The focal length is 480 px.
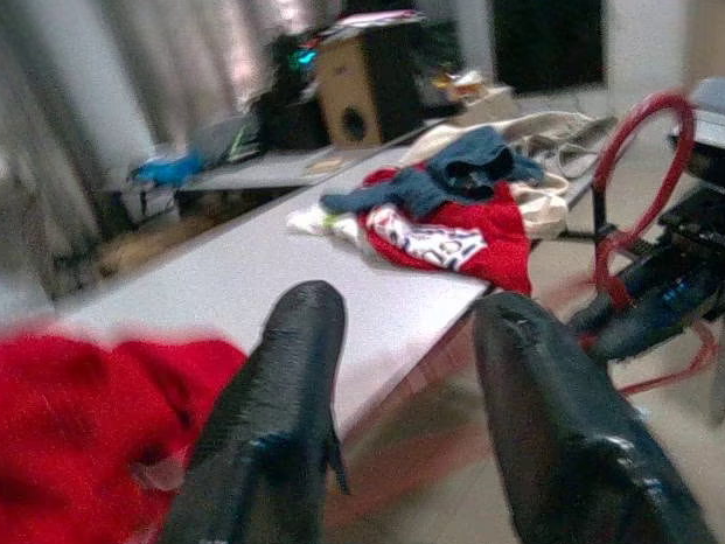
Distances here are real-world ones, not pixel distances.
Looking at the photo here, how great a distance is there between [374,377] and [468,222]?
306mm

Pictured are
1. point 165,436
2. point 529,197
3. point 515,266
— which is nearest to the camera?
point 165,436

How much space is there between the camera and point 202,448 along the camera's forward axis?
6.1 cm

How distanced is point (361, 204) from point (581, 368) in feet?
2.471

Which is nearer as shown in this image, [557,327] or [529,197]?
[557,327]

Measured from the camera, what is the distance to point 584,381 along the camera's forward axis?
6.5 cm

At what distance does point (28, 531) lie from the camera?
339 millimetres

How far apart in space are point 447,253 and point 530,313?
0.569 metres

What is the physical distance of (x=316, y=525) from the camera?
6.8 centimetres

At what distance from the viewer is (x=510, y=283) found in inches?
22.38

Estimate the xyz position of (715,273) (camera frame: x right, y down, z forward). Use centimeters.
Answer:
(17.4, 0.1, 23.5)

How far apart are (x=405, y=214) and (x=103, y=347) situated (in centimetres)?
46.3

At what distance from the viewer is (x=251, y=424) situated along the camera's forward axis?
6.0 centimetres

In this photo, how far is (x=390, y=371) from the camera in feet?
1.578

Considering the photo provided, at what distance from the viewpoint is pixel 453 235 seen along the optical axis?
676 millimetres

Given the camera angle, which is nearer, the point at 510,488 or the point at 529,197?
the point at 510,488

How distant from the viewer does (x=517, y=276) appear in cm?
56.8

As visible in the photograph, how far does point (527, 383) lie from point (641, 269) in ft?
0.718

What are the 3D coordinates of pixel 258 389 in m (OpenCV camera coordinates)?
(-0.014, 0.016, 0.065)

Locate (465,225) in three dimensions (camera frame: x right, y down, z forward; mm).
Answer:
(147, -65, 688)

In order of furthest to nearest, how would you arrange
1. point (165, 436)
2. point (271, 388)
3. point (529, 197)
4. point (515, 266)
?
point (529, 197), point (515, 266), point (165, 436), point (271, 388)

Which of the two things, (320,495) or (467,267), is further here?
(467,267)

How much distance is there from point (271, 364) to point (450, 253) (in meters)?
0.586
